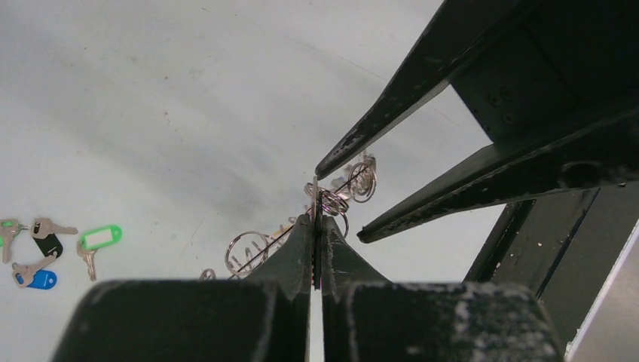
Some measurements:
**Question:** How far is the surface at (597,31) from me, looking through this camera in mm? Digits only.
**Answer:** 88

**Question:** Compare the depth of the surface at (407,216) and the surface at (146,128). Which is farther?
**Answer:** surface at (146,128)

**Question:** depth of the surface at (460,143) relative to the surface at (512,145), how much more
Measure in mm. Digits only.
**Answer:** 300

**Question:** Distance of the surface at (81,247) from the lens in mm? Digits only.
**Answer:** 391

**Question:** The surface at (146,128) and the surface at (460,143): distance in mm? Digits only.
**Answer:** 399

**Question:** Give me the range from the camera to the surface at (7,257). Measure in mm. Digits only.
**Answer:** 389

